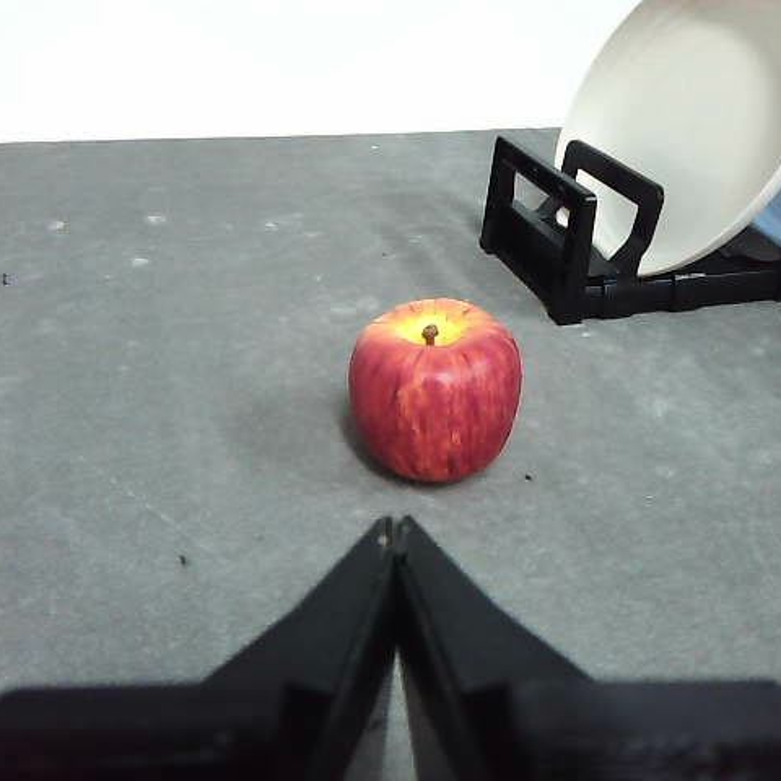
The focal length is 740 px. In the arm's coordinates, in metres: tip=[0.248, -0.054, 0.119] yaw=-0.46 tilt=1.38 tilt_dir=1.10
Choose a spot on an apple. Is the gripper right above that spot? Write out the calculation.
Apple: at (436, 388)
Going straight down, the gripper lands: below the image
Error right in the image ~ 0.019 m
Error up in the image ~ 0.138 m
Image right, in the arm's axes = (cos(yaw), sin(yaw)) = (cos(-0.46), sin(-0.46)) = (0.896, -0.444)
Image up, in the arm's axes = (-sin(yaw), cos(yaw)) = (0.444, 0.896)
Move = error right * image right + error up * image up = 0.019 * (0.896, -0.444) + 0.138 * (0.444, 0.896) = (0.078, 0.115) m
New position = tip + move = (0.248, -0.054) + (0.078, 0.115) = (0.326, 0.061) m
Distance to move = sqrt(0.078**2 + 0.115**2) = 0.139 m
Lined up (within 0.02 m)? 0.139 >= 0.02, so no
